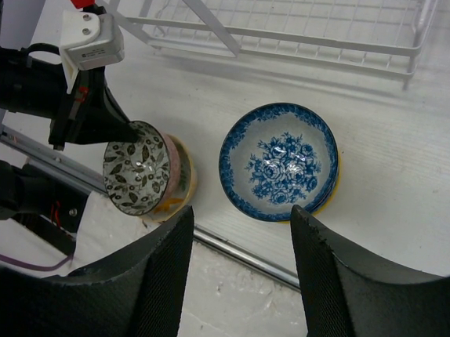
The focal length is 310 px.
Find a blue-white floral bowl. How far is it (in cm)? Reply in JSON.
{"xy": [277, 161], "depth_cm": 33.4}
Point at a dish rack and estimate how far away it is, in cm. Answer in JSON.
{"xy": [302, 12], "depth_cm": 41.7}
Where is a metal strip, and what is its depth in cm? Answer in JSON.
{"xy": [247, 253], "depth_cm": 39.8}
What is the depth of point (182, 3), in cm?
50.8
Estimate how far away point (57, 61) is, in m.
0.627
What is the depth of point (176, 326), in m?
0.107
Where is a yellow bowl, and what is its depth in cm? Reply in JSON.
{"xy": [184, 178], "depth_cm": 38.4}
